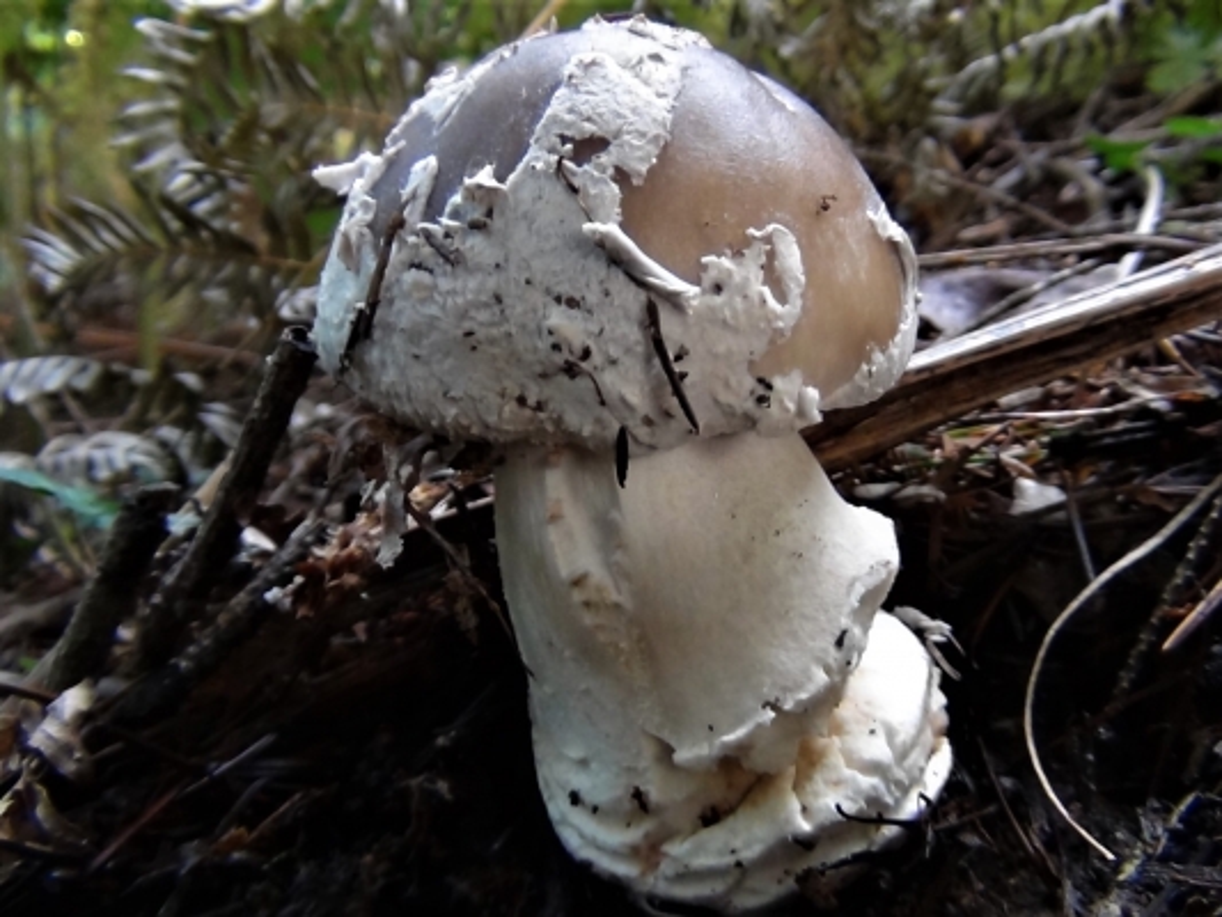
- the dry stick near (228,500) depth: 7.9 inches
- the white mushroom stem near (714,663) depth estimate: 7.3 inches
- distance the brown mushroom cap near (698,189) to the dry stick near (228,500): 3.6 inches
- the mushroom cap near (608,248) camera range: 6.3 inches
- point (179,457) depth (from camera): 10.4 inches
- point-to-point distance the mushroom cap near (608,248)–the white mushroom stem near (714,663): 2.5 inches
